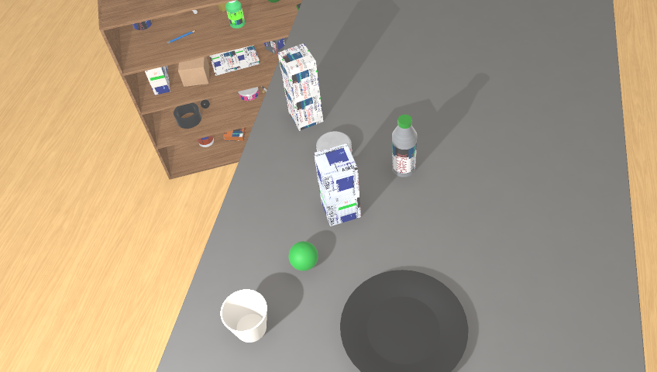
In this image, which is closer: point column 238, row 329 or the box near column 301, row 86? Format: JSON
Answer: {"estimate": "point column 238, row 329"}
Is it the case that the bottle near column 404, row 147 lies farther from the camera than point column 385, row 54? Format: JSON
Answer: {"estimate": false}
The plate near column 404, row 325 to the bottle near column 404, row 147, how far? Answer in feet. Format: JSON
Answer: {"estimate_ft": 1.3}
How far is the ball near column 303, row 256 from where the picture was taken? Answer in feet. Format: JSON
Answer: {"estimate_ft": 4.1}
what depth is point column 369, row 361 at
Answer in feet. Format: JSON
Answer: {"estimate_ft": 3.8}
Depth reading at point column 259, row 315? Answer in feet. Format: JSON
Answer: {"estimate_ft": 4.1}
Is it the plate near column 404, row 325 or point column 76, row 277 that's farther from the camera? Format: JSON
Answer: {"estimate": "point column 76, row 277"}
